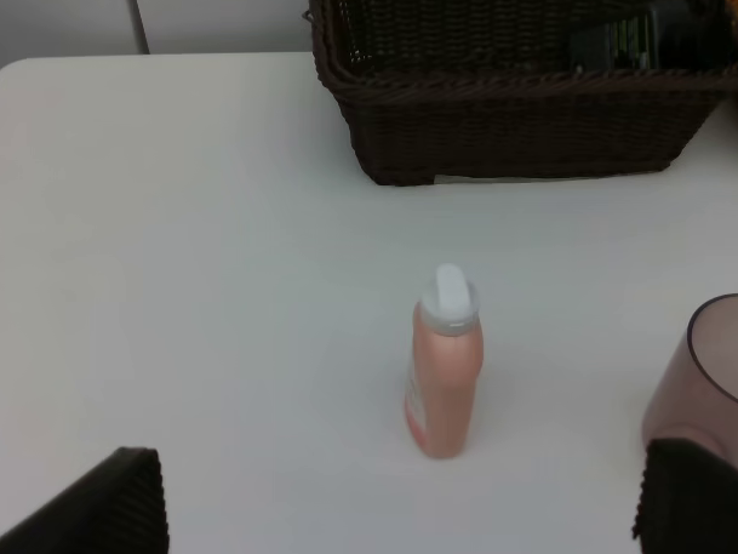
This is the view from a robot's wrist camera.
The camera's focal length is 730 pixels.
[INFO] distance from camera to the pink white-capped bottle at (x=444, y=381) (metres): 0.34
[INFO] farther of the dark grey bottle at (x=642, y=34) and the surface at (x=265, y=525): dark grey bottle at (x=642, y=34)
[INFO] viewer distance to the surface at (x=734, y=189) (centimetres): 54
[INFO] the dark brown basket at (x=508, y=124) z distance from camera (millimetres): 484
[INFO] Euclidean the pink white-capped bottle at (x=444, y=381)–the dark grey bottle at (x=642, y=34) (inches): 12
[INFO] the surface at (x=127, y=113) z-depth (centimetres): 59
